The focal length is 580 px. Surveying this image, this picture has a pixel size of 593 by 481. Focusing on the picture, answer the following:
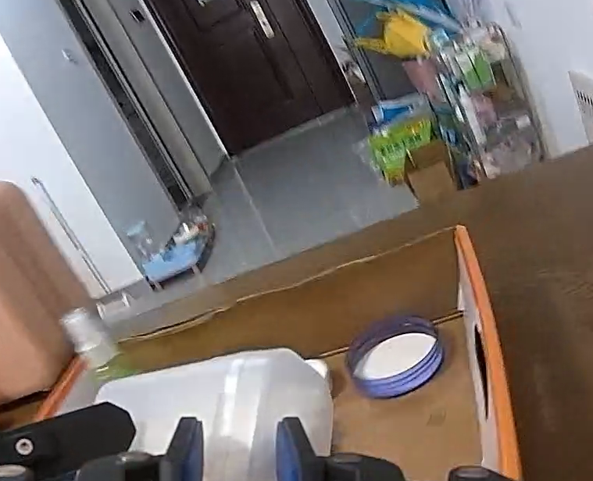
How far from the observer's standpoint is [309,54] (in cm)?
456.6

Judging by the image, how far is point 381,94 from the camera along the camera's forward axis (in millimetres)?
3030

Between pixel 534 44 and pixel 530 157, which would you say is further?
pixel 530 157

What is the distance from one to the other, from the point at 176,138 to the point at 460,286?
13.033ft

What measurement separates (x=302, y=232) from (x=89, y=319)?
248.3 cm

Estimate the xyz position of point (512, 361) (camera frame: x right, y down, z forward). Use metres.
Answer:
(0.139, 0.074, 0.348)

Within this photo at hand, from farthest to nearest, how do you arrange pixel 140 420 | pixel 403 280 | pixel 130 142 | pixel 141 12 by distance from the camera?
pixel 141 12
pixel 130 142
pixel 403 280
pixel 140 420

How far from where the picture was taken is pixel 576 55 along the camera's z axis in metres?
1.261

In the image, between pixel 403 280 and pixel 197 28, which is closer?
pixel 403 280

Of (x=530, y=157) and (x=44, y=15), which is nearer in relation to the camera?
(x=530, y=157)

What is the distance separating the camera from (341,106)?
4.727 metres

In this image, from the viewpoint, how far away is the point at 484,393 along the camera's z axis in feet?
0.954

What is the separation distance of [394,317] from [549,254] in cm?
13.9

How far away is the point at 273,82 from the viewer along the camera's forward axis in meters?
4.678

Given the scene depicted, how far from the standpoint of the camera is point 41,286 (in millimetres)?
605

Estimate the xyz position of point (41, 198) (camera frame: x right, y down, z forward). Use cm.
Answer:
(-131.7, -23.8, 282.4)

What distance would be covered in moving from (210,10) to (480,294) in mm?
4641

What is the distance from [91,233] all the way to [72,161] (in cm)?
40.3

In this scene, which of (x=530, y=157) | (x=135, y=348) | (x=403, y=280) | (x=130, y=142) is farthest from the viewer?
(x=130, y=142)

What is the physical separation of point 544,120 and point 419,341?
65.42 inches

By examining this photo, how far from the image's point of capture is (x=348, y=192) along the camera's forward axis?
3030mm

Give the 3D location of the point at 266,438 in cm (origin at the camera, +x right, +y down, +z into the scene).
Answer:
(-0.7, 4.6, 13.1)

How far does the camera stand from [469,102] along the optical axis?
1.948m
